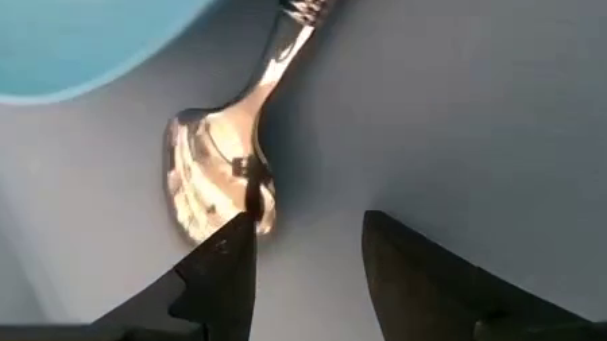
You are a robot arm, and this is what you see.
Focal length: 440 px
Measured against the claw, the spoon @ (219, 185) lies left.
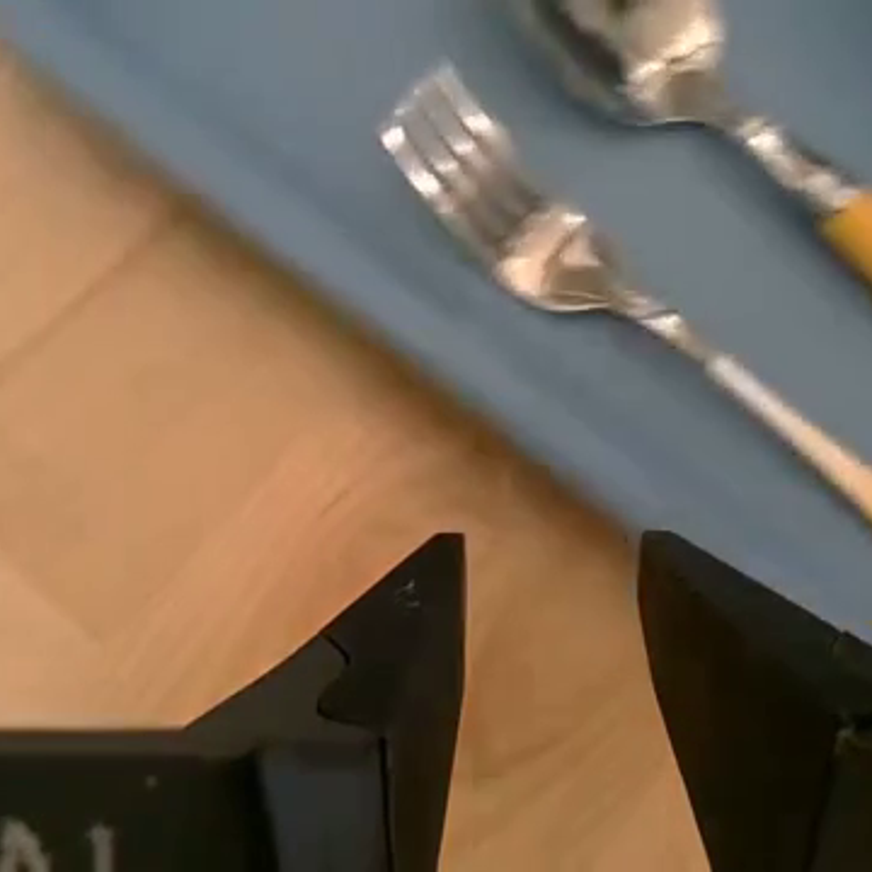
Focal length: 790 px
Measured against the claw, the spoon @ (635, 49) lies right.
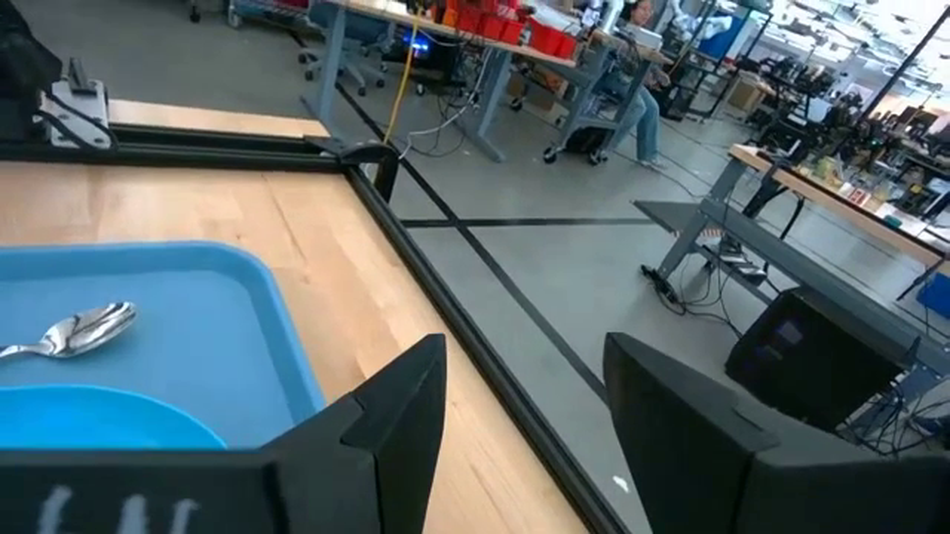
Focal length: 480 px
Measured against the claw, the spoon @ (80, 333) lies left.
